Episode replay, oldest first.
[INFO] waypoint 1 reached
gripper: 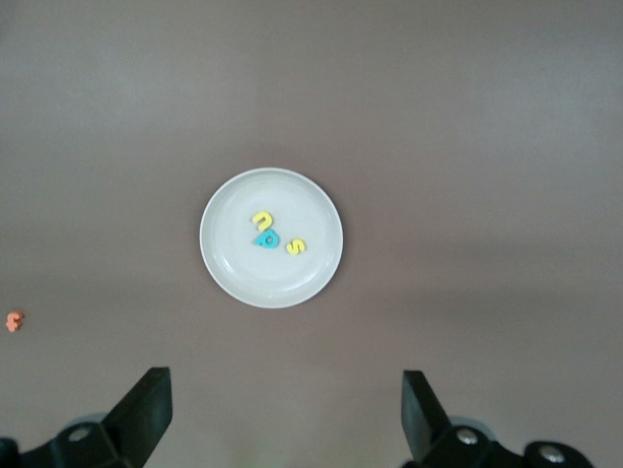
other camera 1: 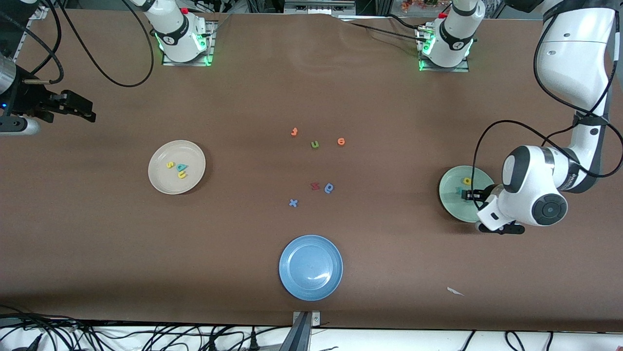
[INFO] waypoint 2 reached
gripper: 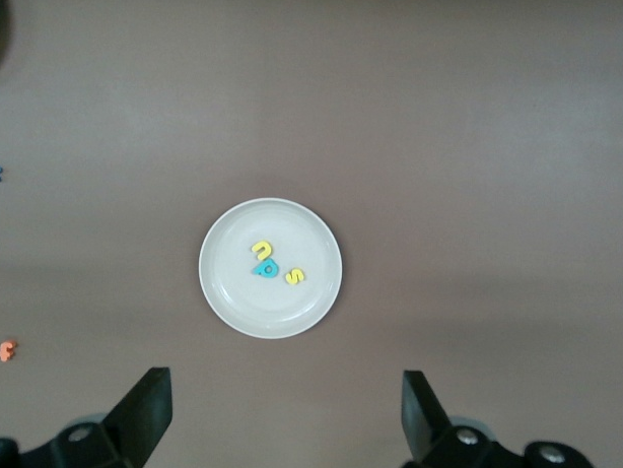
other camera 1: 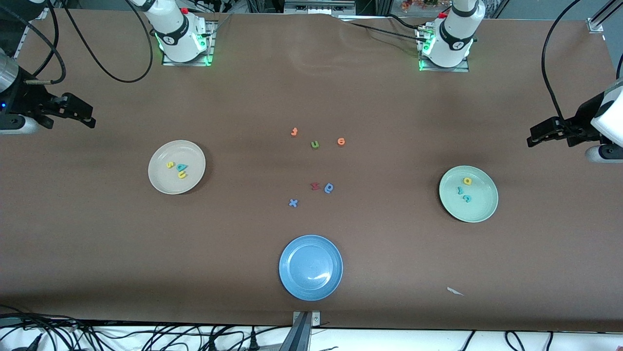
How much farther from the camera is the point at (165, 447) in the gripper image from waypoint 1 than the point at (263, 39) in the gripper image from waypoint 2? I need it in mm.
115 millimeters
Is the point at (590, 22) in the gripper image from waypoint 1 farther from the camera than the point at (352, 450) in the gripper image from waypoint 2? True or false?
False
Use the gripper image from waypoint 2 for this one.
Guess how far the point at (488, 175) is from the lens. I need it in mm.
About 540 millimeters
